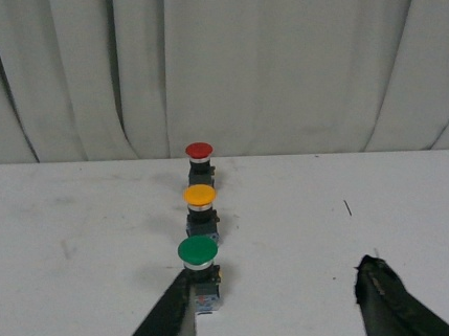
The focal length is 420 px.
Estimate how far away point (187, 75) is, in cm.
61.2
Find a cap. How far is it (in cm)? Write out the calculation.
Location: (197, 249)
Opposite edges: (178, 252), (216, 252)
Size in the image = 216 - 178 = 38 px
Actual size ≈ 3.6 cm
Depth = focal length · actual size / size in the image = 420 · 3.6 / 38 = 39.8 cm
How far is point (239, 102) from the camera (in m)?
0.641
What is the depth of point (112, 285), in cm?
46.4
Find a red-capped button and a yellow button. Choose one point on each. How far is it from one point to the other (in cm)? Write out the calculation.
Red-capped button: pixel (197, 150), depth ≈ 57.5 cm
Yellow button: pixel (199, 194), depth ≈ 47.4 cm
Difference across the image ≈ 5.8 cm
Depth difference = 57.5 - 47.4 = 10.1 cm
Total distance = √(difference across the image² + depth difference²) = √(5.8² + 10.1²) = 11.6 cm
